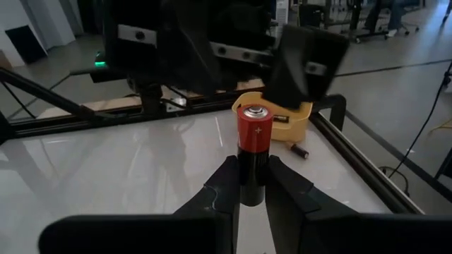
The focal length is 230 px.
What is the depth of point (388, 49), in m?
3.62
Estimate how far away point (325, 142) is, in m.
0.45
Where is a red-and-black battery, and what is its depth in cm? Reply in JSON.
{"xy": [253, 151], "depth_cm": 9.3}
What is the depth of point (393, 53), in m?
3.42
